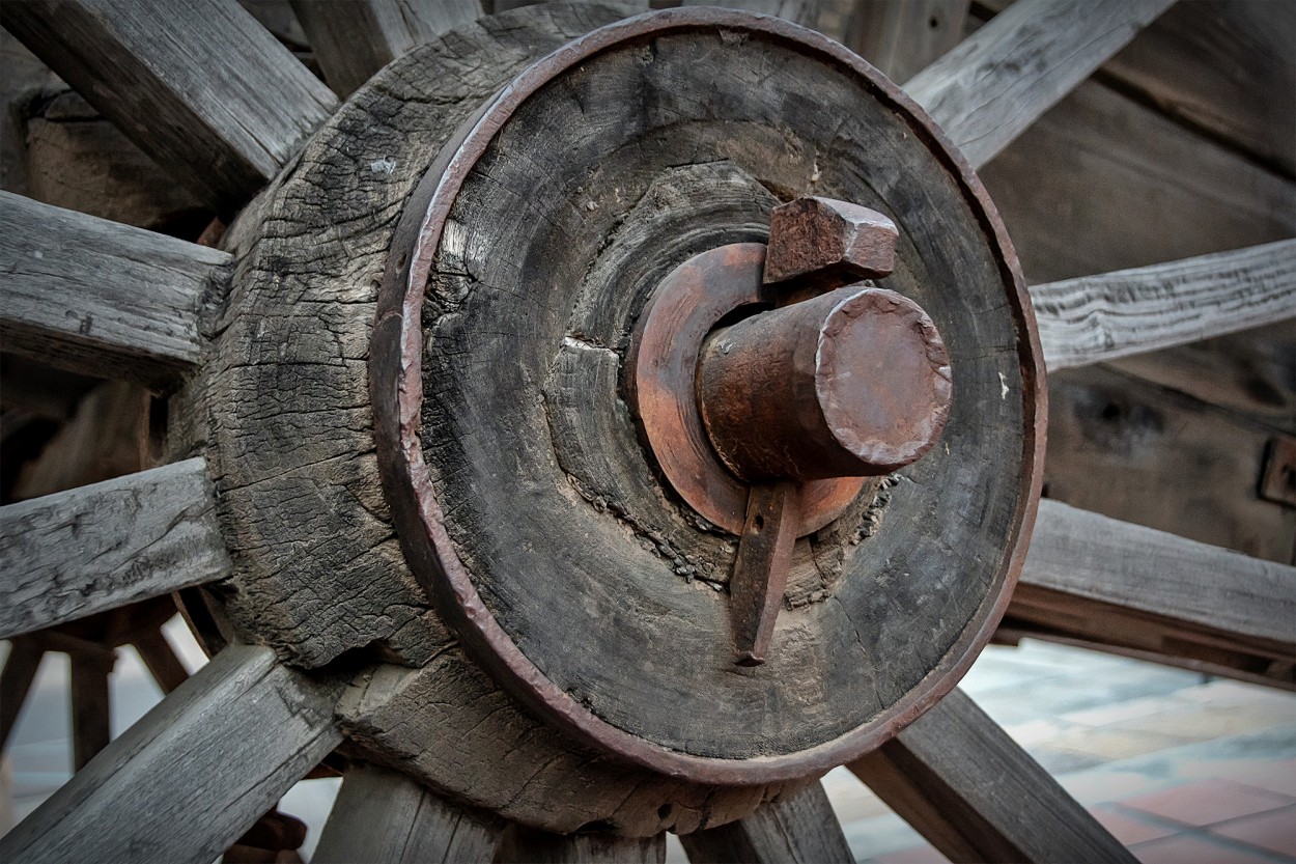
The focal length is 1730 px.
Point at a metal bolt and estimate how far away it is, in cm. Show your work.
Position in the image: (818, 388)
Edge pixels: (740, 665), (865, 208)
Size in pixels = √((865 - 740)² + (665 - 208)²) = 474 px
Actual size ≈ 16.3 cm
Distance from the camera = focal length · actual size / size in pixels = 1730 · 16.3 / 474 = 59.5 cm
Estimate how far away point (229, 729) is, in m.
0.583
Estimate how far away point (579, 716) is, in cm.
57.6
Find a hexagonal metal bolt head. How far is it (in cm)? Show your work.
Position in the image: (828, 242)
Edge pixels: (770, 242), (895, 243)
Size in pixels = √((895 - 770)² + (243 - 242)²) = 125 px
Actual size ≈ 4.4 cm
Distance from the camera = focal length · actual size / size in pixels = 1730 · 4.4 / 125 = 60.9 cm
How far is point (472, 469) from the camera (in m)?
0.580
